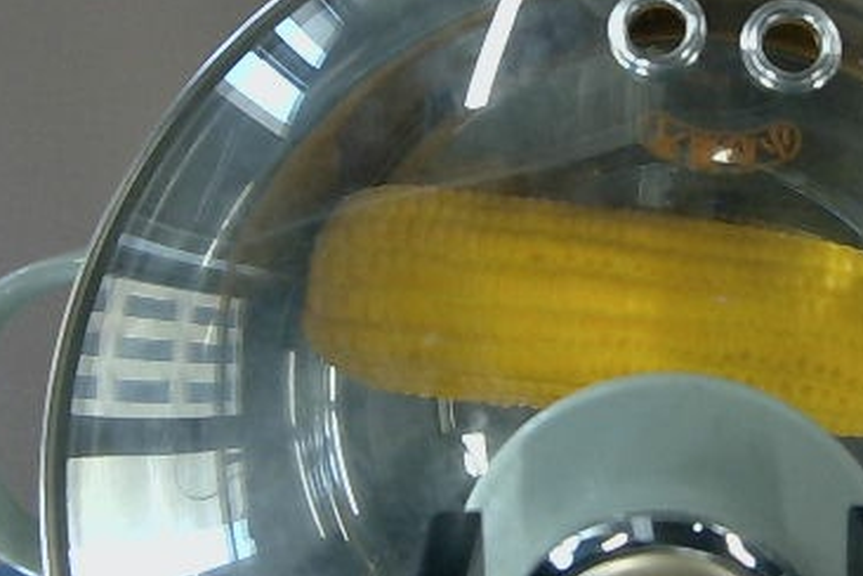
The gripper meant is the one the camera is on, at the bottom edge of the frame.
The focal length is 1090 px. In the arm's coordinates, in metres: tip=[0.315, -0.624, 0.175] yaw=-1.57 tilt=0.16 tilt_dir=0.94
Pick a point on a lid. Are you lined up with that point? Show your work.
Lid: at (776, 43)
Where the gripper would land: (663, 566)
Error right in the image ≈ 0.021 m
Error up in the image ≈ 0.083 m
Image right, in the arm's axes = (cos(yaw), sin(yaw)) = (cos(-1.57), sin(-1.57)) = (0.001, -1.000)
Image up, in the arm's axes = (-sin(yaw), cos(yaw)) = (1.000, 0.001)
Move = error right × image right + error up × image up = 0.021 × (0.001, -1.000) + 0.083 × (1.000, 0.001) = (0.083, -0.021) m
New position = tip + move = (0.315, -0.624) + (0.083, -0.021) = (0.398, -0.645) m
Length of the move = √(0.083² + (-0.021)²) = 0.086 m
Lined up (within 0.02 m)? 0.086 ≥ 0.02, so no
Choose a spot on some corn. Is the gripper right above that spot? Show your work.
Corn: at (451, 293)
Where the gripper would land: (663, 566)
Error right in the image ≈ -0.050 m
Error up in the image ≈ 0.031 m
Image right, in the arm's axes = (cos(yaw), sin(yaw)) = (cos(-1.57), sin(-1.57)) = (0.001, -1.000)
Image up, in the arm's axes = (-sin(yaw), cos(yaw)) = (1.000, 0.001)
Move = error right × image right + error up × image up = -0.050 × (0.001, -1.000) + 0.031 × (1.000, 0.001) = (0.031, 0.050) m
New position = tip + move = (0.315, -0.624) + (0.031, 0.050) = (0.346, -0.574) m
Length of the move = √(0.031² + 0.050²) = 0.059 m
Lined up (within 0.02 m)? 0.059 ≥ 0.02, so no
